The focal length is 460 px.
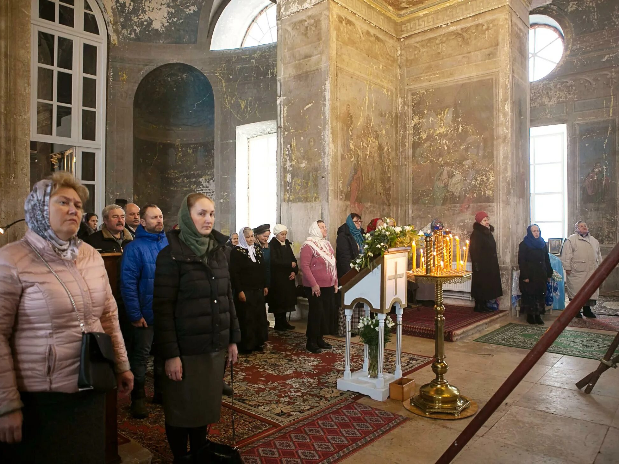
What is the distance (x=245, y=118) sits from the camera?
13079mm

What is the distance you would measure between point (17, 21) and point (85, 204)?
4.80m

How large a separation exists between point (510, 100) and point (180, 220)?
815 cm

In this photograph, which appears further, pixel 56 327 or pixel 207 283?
pixel 207 283

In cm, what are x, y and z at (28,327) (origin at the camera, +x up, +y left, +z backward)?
(-40, 119, -194)

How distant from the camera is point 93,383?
2.02 m

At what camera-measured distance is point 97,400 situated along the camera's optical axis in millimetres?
2152

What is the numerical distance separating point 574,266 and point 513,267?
3.58 ft

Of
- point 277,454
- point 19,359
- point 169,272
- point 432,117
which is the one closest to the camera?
point 19,359

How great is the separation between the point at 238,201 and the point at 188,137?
108 inches

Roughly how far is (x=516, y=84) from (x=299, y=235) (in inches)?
209

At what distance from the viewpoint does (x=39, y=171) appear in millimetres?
10494

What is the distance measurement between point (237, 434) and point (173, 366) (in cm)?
133

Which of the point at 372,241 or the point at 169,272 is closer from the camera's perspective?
the point at 169,272

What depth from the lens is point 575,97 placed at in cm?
1233

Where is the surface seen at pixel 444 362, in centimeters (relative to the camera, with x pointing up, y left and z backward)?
(-123, -127, -431)

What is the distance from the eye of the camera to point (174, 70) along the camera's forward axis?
13.5 meters

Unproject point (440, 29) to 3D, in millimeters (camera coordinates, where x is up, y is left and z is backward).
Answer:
(4398, -2838, -9912)

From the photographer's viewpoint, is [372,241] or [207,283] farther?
[372,241]

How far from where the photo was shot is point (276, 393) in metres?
4.61

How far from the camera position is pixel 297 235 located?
8948 mm

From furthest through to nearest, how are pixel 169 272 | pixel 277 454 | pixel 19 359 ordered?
pixel 277 454, pixel 169 272, pixel 19 359

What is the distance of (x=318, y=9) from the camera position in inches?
343
